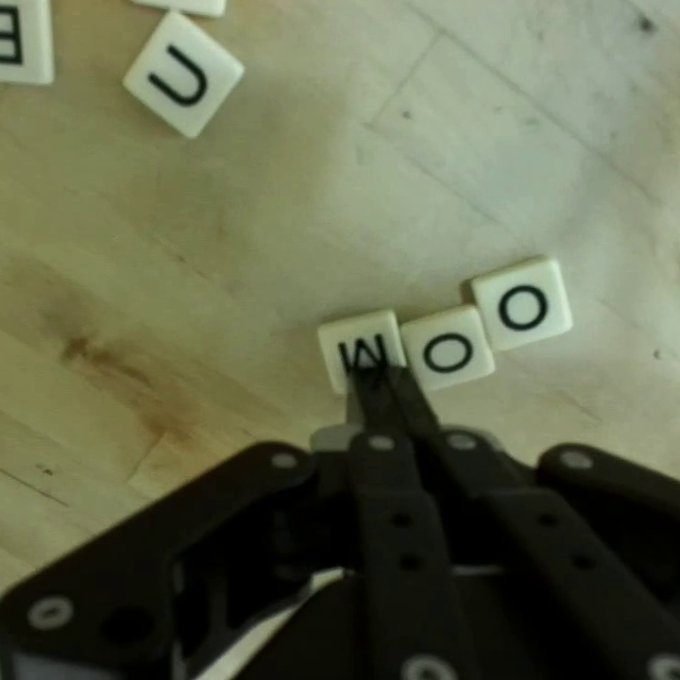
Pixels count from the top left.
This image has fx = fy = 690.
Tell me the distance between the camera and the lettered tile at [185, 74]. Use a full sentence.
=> Along the camera's viewing axis, the lettered tile at [185, 74] is 0.142m out.
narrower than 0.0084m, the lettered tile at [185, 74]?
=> No.
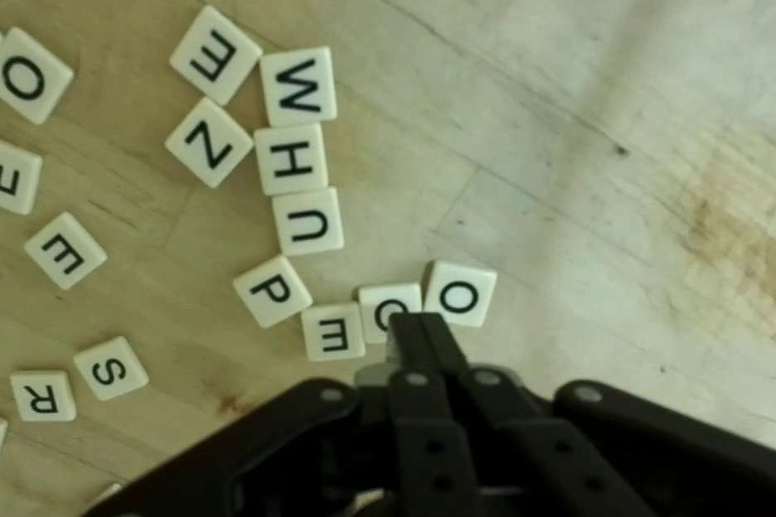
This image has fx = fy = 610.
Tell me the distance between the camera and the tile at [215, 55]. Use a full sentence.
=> Along the camera's viewing axis, the tile at [215, 55] is 0.162m out.
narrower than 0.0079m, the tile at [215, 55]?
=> No.
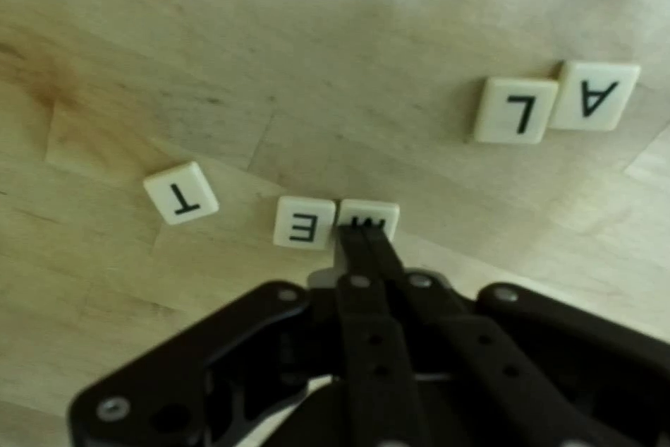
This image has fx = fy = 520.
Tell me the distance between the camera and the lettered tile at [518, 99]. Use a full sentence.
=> Along the camera's viewing axis, the lettered tile at [518, 99] is 0.142m out.
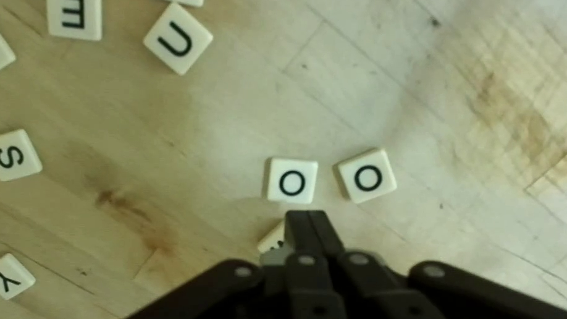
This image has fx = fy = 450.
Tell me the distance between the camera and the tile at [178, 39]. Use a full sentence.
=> Along the camera's viewing axis, the tile at [178, 39] is 0.162m out.
